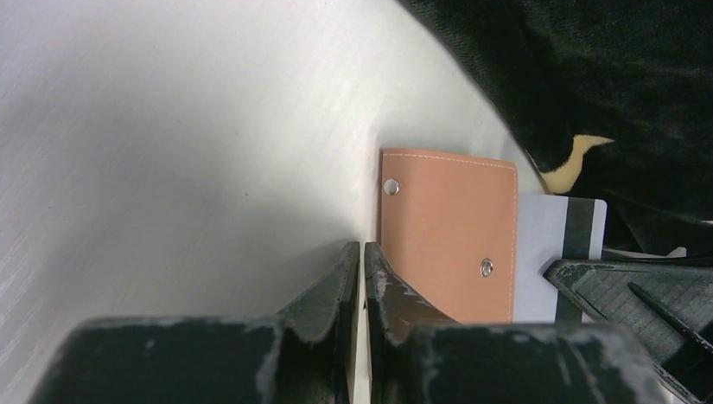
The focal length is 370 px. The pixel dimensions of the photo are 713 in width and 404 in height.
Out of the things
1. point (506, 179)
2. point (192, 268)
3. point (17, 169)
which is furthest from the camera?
point (506, 179)

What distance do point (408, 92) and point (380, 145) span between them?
0.101 ft

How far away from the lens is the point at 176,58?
0.103 m

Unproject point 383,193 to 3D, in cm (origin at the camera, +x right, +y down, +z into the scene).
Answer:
(1.1, -0.4, 15.6)

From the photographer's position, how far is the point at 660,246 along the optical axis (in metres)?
0.366

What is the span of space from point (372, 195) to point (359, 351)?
67 mm

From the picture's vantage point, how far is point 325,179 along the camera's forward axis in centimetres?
14.1

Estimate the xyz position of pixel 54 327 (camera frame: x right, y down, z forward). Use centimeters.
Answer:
(-7.1, 2.9, 8.9)

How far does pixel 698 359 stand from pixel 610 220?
8.62 inches

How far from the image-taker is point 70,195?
0.292 feet

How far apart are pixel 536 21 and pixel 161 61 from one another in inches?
6.50

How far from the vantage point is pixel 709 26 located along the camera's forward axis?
16.1cm

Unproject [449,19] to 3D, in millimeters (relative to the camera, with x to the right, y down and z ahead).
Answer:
(41, -80, 162)

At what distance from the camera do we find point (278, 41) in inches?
4.87

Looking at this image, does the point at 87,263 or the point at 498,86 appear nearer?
the point at 87,263

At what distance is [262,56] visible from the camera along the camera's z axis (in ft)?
0.393

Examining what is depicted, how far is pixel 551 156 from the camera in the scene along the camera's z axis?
249mm

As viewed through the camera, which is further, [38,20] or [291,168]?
[291,168]

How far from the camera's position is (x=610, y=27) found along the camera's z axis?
167 mm

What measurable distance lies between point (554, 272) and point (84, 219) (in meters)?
0.191

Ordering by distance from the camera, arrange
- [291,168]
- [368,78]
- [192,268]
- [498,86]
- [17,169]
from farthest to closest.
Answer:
[498,86] > [368,78] > [291,168] > [192,268] > [17,169]

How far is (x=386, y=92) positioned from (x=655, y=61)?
5.40 inches

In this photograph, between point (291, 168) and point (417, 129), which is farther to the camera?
point (417, 129)
